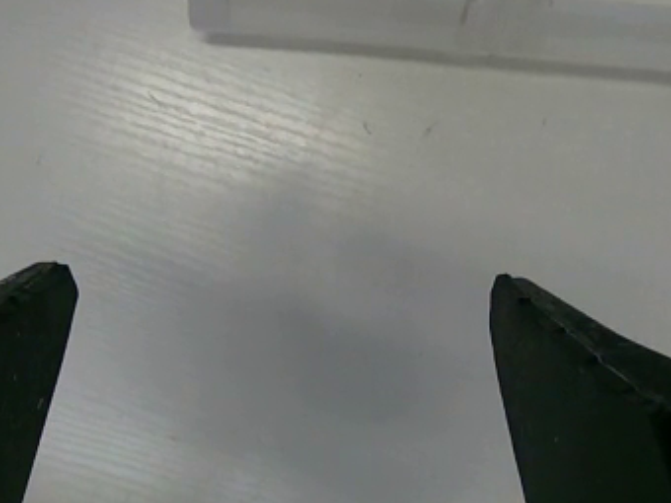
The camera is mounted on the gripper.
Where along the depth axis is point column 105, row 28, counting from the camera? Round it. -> 0.32 metres
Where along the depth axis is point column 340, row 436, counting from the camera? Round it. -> 0.34 metres
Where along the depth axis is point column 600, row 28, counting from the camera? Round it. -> 0.29 metres
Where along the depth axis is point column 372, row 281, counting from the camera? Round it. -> 0.34 metres
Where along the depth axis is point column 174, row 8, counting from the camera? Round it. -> 0.32 metres
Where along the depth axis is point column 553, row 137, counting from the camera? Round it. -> 0.34 metres
